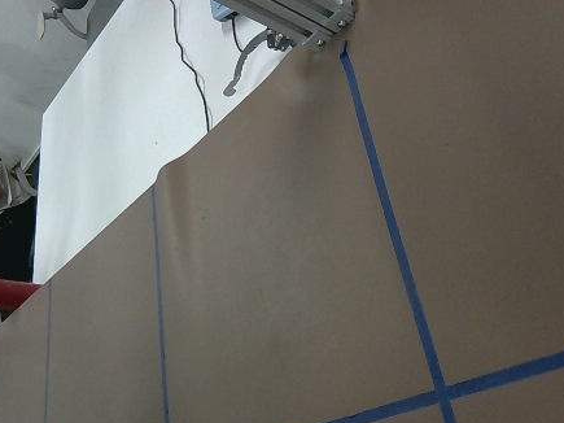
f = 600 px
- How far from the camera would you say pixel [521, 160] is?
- ~0.450 m.
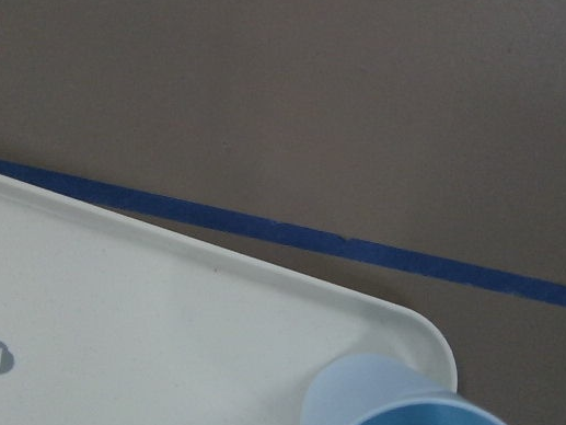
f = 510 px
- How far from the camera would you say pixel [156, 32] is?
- ~0.225 m.
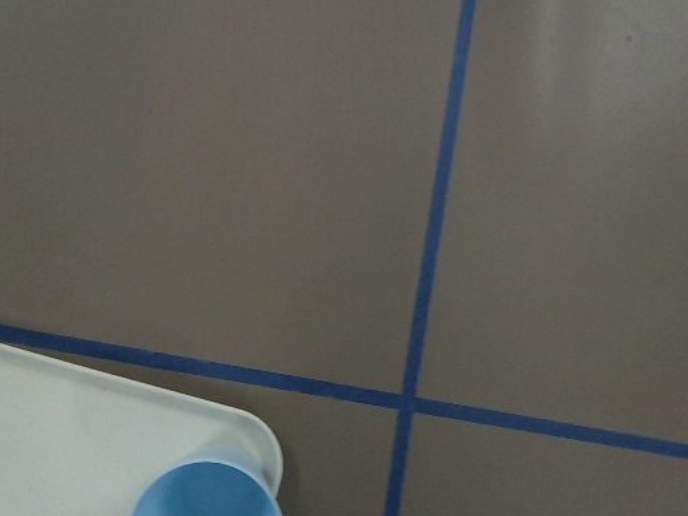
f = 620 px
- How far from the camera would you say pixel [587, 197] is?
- ~0.445 m.
